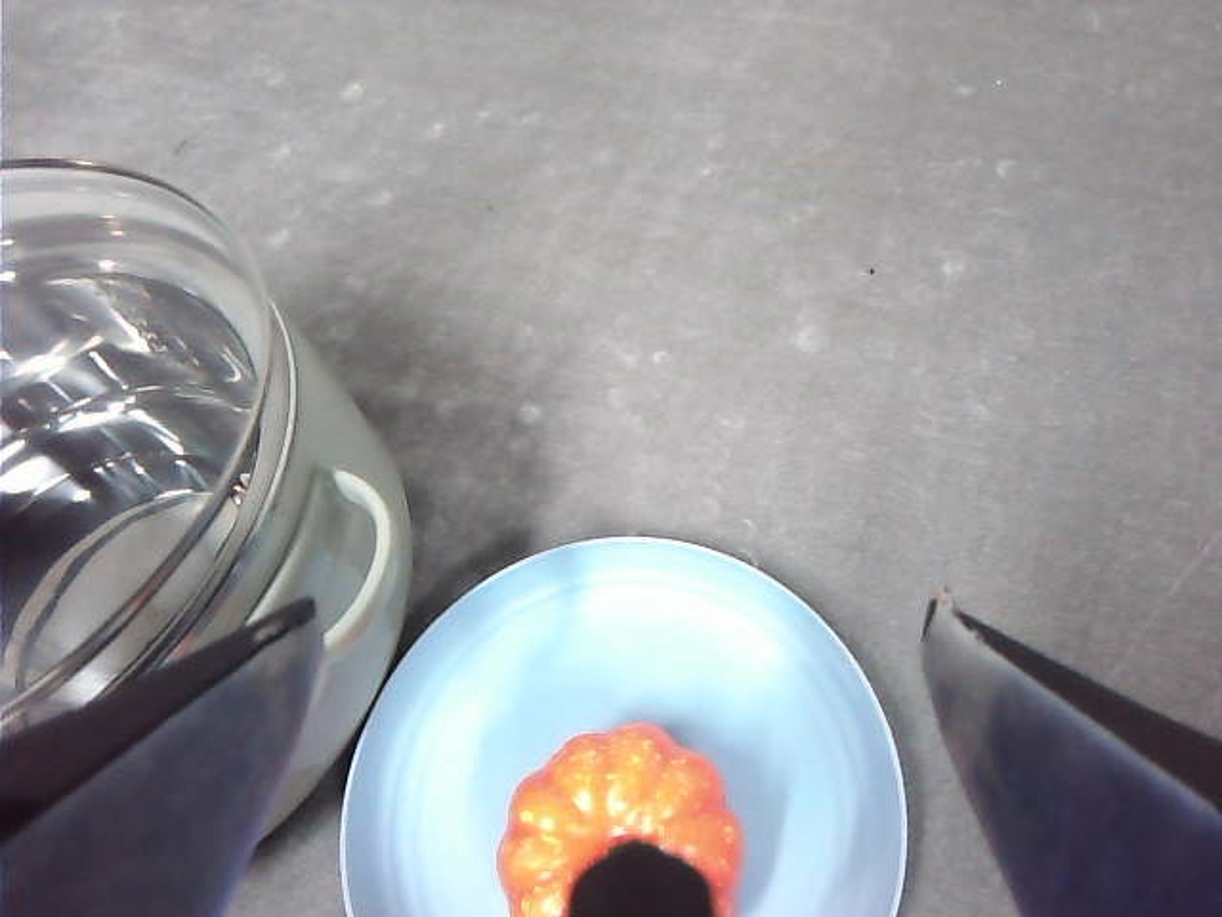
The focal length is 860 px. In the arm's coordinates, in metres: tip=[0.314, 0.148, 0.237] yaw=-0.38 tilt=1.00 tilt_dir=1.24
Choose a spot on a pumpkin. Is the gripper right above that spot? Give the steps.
Pumpkin: at (625, 784)
Spot straight below the gripper: (661, 853)
Offset right in the image ≈ -0.011 m
Offset up in the image ≈ 0.020 m
Image right, in the arm's axes = (cos(yaw), sin(yaw)) = (cos(-0.38), sin(-0.38)) = (0.929, -0.371)
Image up, in the arm's axes = (-sin(yaw), cos(yaw)) = (0.371, 0.929)
Move = offset right × image right + offset up × image up = -0.011 × (0.929, -0.371) + 0.020 × (0.371, 0.929) = (-0.003, 0.023) m
Goal = tip + move = (0.314, 0.148) + (-0.003, 0.023) = (0.311, 0.171) m
Length of the move = √((-0.003)² + 0.023²) = 0.023 m
Lined up (within 0.02 m)? 0.023 ≥ 0.02, so no
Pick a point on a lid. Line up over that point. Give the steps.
Lid: at (142, 381)
Spot straight below the gripper: (661, 853)
Offset right in the image ≈ -0.218 m
Offset up in the image ≈ 0.187 m
Image right, in the arm's axes = (cos(yaw), sin(yaw)) = (cos(-0.38), sin(-0.38)) = (0.929, -0.371)
Image up, in the arm's axes = (-sin(yaw), cos(yaw)) = (0.371, 0.929)
Move = offset right × image right + offset up × image up = -0.218 × (0.929, -0.371) + 0.187 × (0.371, 0.929) = (-0.133, 0.255) m
Goal = tip + move = (0.314, 0.148) + (-0.133, 0.255) = (0.181, 0.403) m
Length of the move = √((-0.133)² + 0.255²) = 0.288 m
Lined up before the move (within 0.02 m)? 0.288 ≥ 0.02, so no
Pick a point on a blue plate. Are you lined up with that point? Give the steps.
Blue plate: at (596, 635)
Spot straight below the gripper: (661, 853)
Offset right in the image ≈ -0.027 m
Offset up in the image ≈ 0.094 m
Image right, in the arm's axes = (cos(yaw), sin(yaw)) = (cos(-0.38), sin(-0.38)) = (0.929, -0.371)
Image up, in the arm's axes = (-sin(yaw), cos(yaw)) = (0.371, 0.929)
Move = offset right × image right + offset up × image up = -0.027 × (0.929, -0.371) + 0.094 × (0.371, 0.929) = (0.010, 0.097) m
Goal = tip + move = (0.314, 0.148) + (0.010, 0.097) = (0.324, 0.245) m
Length of the move = √(0.010² + 0.097²) = 0.098 m
Lined up (within 0.02 m)? 0.098 ≥ 0.02, so no
